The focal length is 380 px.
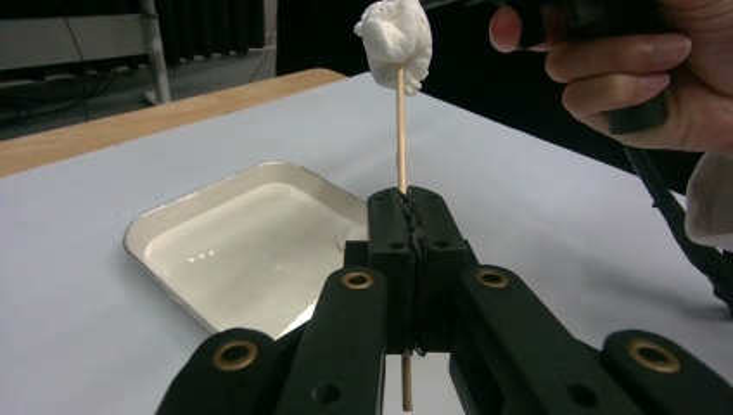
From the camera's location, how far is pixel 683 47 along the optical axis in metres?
0.158

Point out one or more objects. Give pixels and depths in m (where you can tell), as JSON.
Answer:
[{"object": "white tray", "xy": [173, 227], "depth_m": 0.267}, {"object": "upright wooden skewer", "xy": [401, 130]}]

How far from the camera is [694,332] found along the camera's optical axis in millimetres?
270

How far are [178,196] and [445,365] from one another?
0.236 metres

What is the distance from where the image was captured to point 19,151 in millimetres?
346

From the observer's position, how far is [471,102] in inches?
33.53

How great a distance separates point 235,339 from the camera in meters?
0.060

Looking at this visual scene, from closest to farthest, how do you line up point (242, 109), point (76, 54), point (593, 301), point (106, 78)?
1. point (593, 301)
2. point (242, 109)
3. point (76, 54)
4. point (106, 78)

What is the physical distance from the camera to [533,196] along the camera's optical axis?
0.389 meters

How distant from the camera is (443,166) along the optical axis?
40.7 centimetres

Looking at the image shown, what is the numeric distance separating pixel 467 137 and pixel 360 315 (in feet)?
1.460

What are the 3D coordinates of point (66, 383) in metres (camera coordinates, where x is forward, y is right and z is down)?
(0.179, -0.144, 0.084)

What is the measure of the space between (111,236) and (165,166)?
0.298 feet

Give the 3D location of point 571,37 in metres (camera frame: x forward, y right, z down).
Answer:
(0.183, 0.101, -0.084)

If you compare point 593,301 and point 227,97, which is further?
point 227,97

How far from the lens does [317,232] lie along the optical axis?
290 mm

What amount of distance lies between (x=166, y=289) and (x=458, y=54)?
805mm

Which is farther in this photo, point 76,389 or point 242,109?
point 242,109
